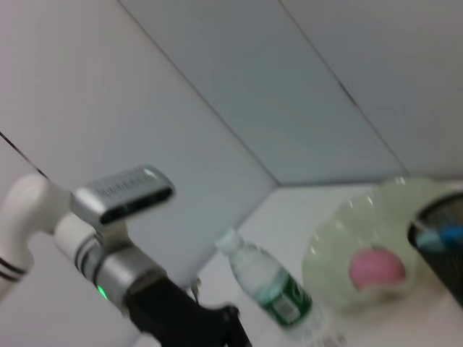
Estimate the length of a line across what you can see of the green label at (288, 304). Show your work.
Real span ≈ 5.2 cm
Endpoints: (275, 319), (302, 289)
Span in the image = √((302 - 275)² + (319 - 289)²) = 40 px
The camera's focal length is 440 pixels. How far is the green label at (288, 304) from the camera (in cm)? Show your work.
Depth = focal length × real span / span in the image = 440 × 5.2 / 40 = 57.2 cm
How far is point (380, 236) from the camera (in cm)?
63.0
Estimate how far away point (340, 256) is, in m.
0.630
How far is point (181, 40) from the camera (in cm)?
88.3
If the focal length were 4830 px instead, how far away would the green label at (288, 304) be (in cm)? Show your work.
Depth = focal length × real span / span in the image = 4830 × 5.2 / 40 = 627.9 cm
